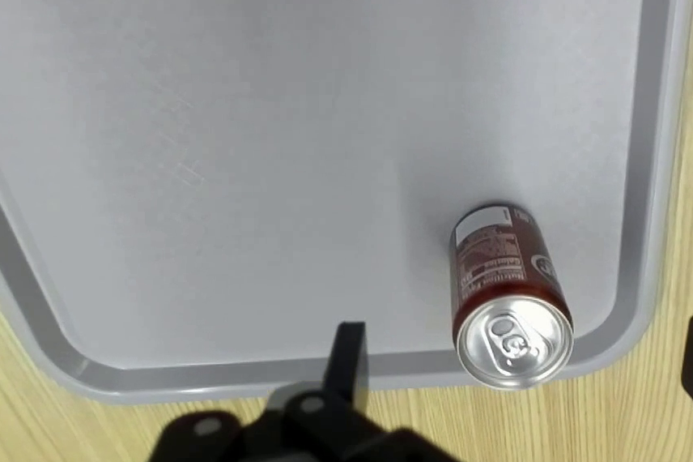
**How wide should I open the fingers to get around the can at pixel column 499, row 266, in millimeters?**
Maybe 54 millimeters.

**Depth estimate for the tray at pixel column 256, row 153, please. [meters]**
Looks like 0.340 meters.

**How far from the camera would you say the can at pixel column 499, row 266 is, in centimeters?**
Estimated at 28.4 centimeters.

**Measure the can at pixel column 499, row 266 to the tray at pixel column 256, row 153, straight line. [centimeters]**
15.8 centimeters or so.

